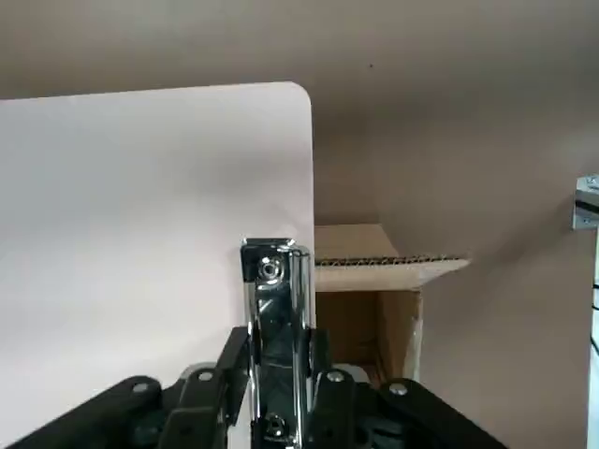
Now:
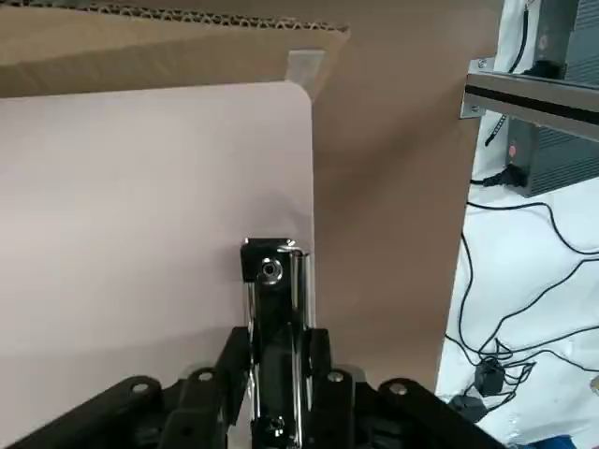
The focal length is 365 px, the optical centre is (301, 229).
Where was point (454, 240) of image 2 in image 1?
[583, 350]
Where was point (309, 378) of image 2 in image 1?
moved
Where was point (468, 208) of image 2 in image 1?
[594, 312]
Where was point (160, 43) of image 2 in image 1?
[348, 280]
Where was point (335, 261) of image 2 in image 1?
[450, 364]
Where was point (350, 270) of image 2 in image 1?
[466, 373]
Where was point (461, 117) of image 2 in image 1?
[574, 228]
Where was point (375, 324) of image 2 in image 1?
[497, 430]
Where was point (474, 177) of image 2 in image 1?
[596, 282]
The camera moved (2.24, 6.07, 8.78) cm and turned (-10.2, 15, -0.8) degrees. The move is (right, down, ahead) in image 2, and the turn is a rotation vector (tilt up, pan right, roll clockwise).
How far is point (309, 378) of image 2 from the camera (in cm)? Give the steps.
In image 1: it moved, so can't triangulate
Depth by eye ~ 14.4 cm
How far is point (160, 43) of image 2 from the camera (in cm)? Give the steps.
In image 1: (348, 280)
Lens distortion: small
Without the rotation = (348, 280) rotated by (10.2, -15, 0.8) degrees = (251, 214)
Parallax in y = 214 - 43 = 171 px
Pixels from centre = 214 - 229 = -15 px
Depth = (focal length * move down - pixels from centre * move ahead) / parallax = (365 * 6.07 - (-15) * 8.78) / 171 = (2215.55 - (-131.7)) / 171 = 2347.25 / 171 = 13.7 cm
